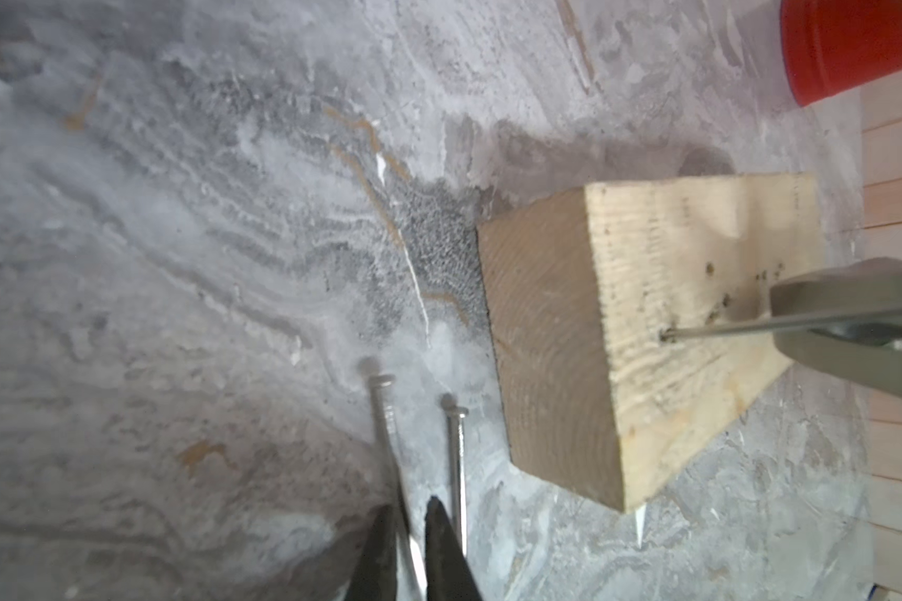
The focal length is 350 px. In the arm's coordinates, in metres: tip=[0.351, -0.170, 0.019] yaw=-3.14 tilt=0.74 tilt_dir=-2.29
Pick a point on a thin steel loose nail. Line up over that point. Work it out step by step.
Thin steel loose nail: at (387, 416)
Spot straight below the gripper: (401, 508)
Error right in the image ≈ -0.005 m
Error up in the image ≈ 0.025 m
Image right, in the arm's axes = (cos(yaw), sin(yaw)) = (cos(-3.14), sin(-3.14)) = (-1.000, -0.002)
Image up, in the arm's axes = (-sin(yaw), cos(yaw)) = (0.002, -1.000)
Move = error right * image right + error up * image up = -0.005 * (-1.000, -0.002) + 0.025 * (0.002, -1.000) = (0.005, -0.025) m
Target = tip + move = (0.351, -0.170) + (0.005, -0.025) = (0.356, -0.195) m
Distance to move = sqrt(0.005^2 + (-0.025)^2) = 0.025 m
Lined up to begin with (within 0.02 m)? 0.025 >= 0.02, so no
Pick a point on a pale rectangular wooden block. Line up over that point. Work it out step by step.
Pale rectangular wooden block: at (559, 349)
Spot straight below the gripper: (401, 508)
Error right in the image ≈ 0.032 m
Error up in the image ≈ 0.042 m
Image right, in the arm's axes = (cos(yaw), sin(yaw)) = (cos(-3.14), sin(-3.14)) = (-1.000, -0.002)
Image up, in the arm's axes = (-sin(yaw), cos(yaw)) = (0.002, -1.000)
Move = error right * image right + error up * image up = 0.032 * (-1.000, -0.002) + 0.042 * (0.002, -1.000) = (-0.032, -0.042) m
Target = tip + move = (0.351, -0.170) + (-0.032, -0.042) = (0.319, -0.212) m
Distance to move = sqrt((-0.032)^2 + (-0.042)^2) = 0.053 m
Lined up to begin with (within 0.02 m)? 0.053 >= 0.02, so no
